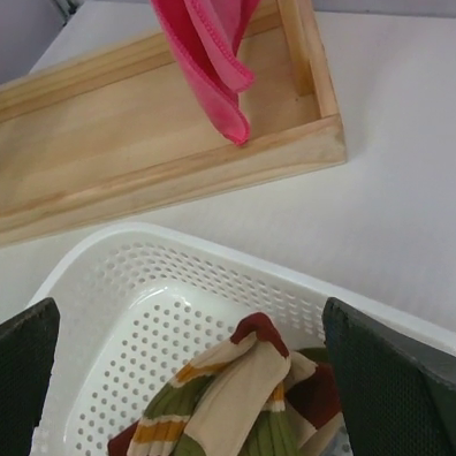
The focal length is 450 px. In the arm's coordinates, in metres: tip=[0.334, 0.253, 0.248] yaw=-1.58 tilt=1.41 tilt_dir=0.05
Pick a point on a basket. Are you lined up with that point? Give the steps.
Basket: at (146, 296)
Spot straight below the gripper: (283, 405)
Offset right in the image ≈ -0.131 m
Offset up in the image ≈ 0.124 m
Image right, in the arm's axes = (cos(yaw), sin(yaw)) = (cos(-1.58), sin(-1.58)) = (-0.009, -1.000)
Image up, in the arm's axes = (-sin(yaw), cos(yaw)) = (1.000, -0.009)
Move = offset right × image right + offset up × image up = -0.131 × (-0.009, -1.000) + 0.124 × (1.000, -0.009) = (0.125, 0.130) m
New position = tip + move = (0.334, 0.253) + (0.125, 0.130) = (0.459, 0.383) m
Distance to move = √(0.125² + 0.130²) = 0.180 m
Lined up (within 0.02 m)? 0.180 ≥ 0.02, so no
